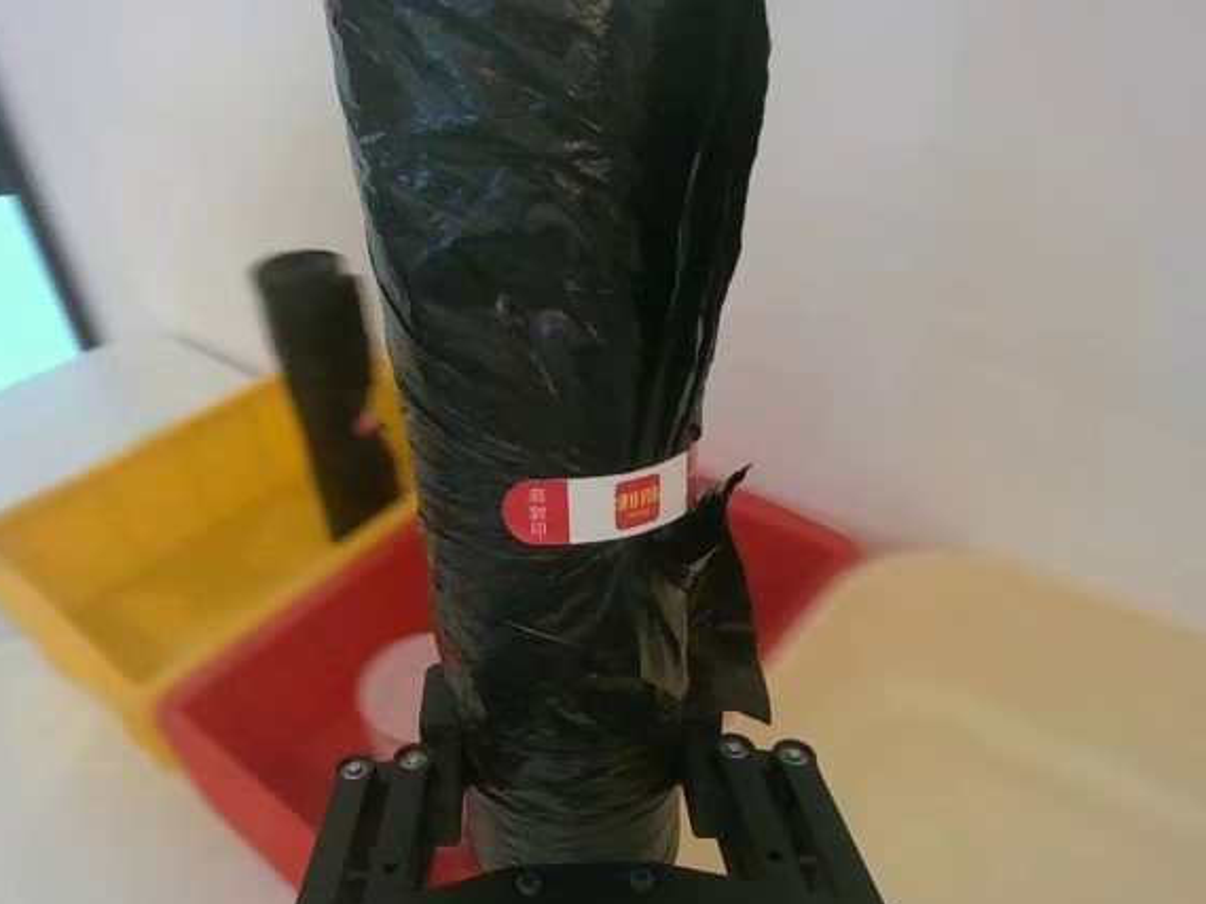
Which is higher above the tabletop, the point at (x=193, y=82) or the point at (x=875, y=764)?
The point at (x=193, y=82)
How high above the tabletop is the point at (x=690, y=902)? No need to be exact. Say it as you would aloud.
Two hundred nineteen millimetres
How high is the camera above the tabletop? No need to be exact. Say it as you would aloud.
Three hundred thirteen millimetres
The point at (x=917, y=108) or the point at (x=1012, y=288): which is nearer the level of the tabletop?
The point at (x=1012, y=288)
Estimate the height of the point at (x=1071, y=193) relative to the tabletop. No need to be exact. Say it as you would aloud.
Two hundred sixteen millimetres
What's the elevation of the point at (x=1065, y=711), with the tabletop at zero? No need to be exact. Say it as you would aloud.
Twenty-four millimetres
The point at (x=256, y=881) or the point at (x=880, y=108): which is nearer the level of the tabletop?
The point at (x=256, y=881)
